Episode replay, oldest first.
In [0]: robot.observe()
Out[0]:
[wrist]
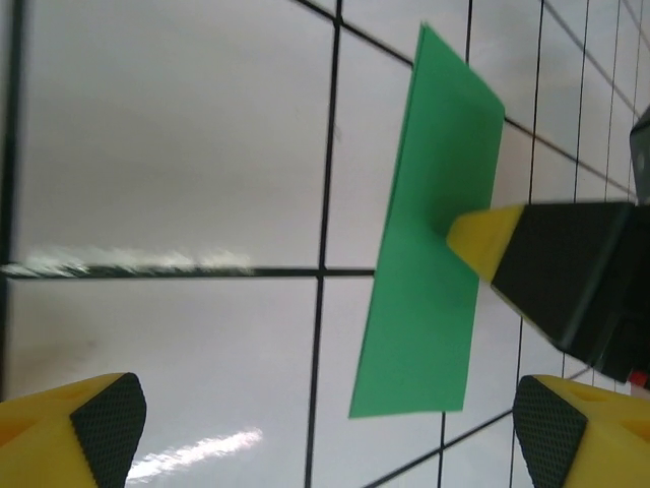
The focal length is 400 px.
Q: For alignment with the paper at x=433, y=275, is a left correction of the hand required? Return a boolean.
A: false
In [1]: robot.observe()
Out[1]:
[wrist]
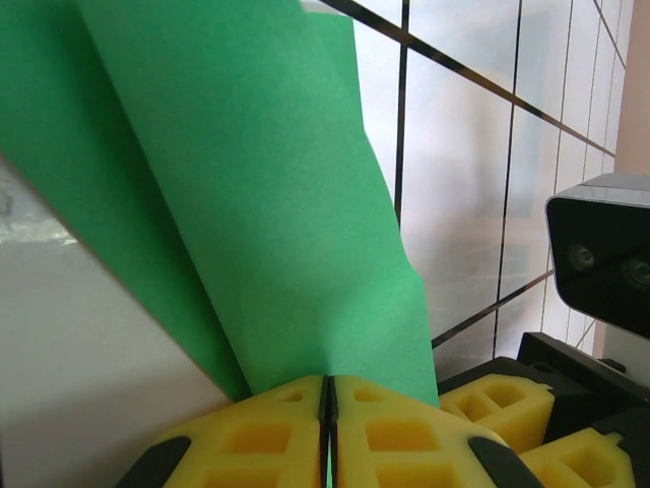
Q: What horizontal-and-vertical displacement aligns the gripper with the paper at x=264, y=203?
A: left 1.2 cm, then up 4.7 cm
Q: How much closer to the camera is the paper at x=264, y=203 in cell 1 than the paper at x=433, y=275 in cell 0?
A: 13.9 cm
